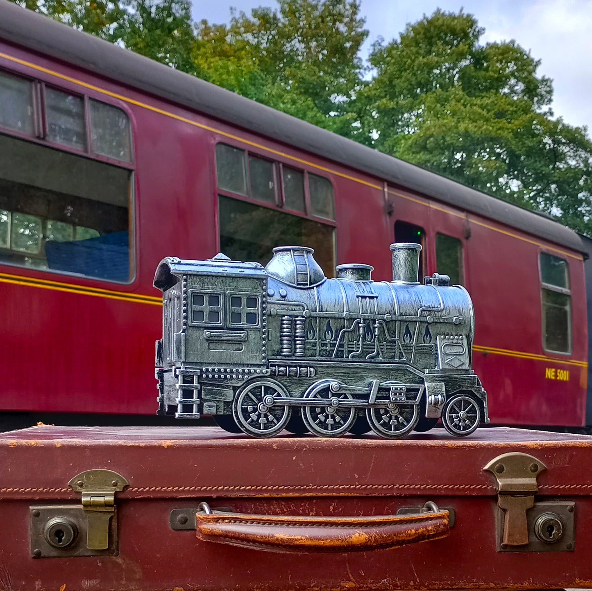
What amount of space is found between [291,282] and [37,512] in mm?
766

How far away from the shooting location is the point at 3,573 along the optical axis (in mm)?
1552

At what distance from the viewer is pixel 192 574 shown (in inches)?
63.0

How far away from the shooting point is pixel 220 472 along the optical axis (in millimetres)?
1614

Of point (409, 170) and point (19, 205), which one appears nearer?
point (19, 205)

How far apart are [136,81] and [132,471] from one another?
1.89m

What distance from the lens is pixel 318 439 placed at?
1.65 m

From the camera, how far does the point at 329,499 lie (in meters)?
1.65

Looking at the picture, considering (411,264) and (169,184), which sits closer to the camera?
(411,264)

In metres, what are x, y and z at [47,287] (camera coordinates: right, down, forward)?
(-0.89, -0.03, 2.60)

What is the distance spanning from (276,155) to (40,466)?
212 cm

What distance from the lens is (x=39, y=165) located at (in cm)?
266

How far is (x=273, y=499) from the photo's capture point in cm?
164

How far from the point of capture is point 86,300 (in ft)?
8.86

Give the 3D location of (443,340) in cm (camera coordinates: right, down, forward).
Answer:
(36, 11, 178)

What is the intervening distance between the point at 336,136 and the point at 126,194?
1364 millimetres

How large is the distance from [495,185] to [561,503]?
1373cm

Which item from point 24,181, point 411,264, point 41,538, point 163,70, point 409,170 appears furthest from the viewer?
point 409,170

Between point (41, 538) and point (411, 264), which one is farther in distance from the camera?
point (411, 264)

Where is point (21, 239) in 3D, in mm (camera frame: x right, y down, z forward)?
(-987, -201, 2605)

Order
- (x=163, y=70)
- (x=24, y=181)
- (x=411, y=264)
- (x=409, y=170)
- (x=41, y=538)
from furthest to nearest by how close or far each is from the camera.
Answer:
(x=409, y=170) → (x=163, y=70) → (x=24, y=181) → (x=411, y=264) → (x=41, y=538)

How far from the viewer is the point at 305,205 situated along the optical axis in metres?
3.45

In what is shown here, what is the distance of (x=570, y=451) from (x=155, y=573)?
1.00 metres
